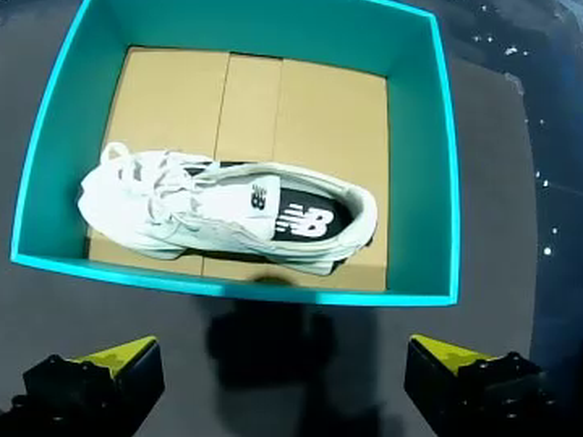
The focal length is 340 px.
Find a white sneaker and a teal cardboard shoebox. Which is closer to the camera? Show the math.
White sneaker: pixel (221, 212), depth ≈ 27.9 cm
Teal cardboard shoebox: pixel (246, 18), depth ≈ 33.7 cm
Depths: 27.9 < 33.7
Closer to the camera: white sneaker
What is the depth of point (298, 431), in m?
0.353
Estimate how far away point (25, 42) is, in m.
0.378
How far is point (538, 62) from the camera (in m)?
0.502
